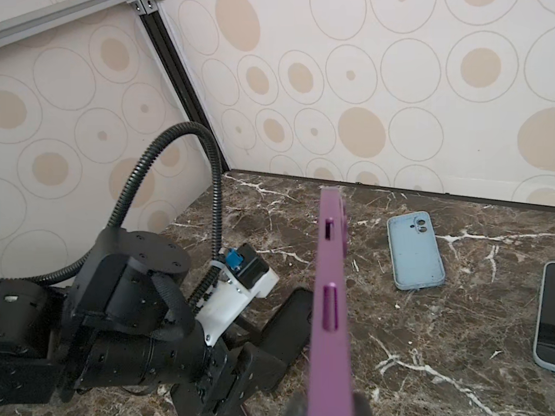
Prompt: The surface at (367, 25) is it farther from camera than the surface at (496, 290)?
[A] No
[B] Yes
Response: B

Prompt: Now find how far the surface at (376, 339) is from the surface at (250, 128).
[A] 1.133 m
[B] 0.569 m
Response: B

Prompt: The surface at (64, 395) — depth?
[A] 0.171 m
[B] 0.057 m
[C] 0.098 m
[D] 0.297 m
Response: D

Prompt: Tell me the depth offset from the surface at (40, 117) to the surface at (250, 128).
[A] 0.164 m
[B] 0.321 m
Response: A

Prompt: Camera-to-surface at (376, 339) range?
[A] 0.234 m
[B] 0.472 m
[C] 0.952 m
Response: B

Prompt: Depth estimate for the surface at (195, 73), please.
[A] 0.489 m
[B] 0.880 m
Response: B

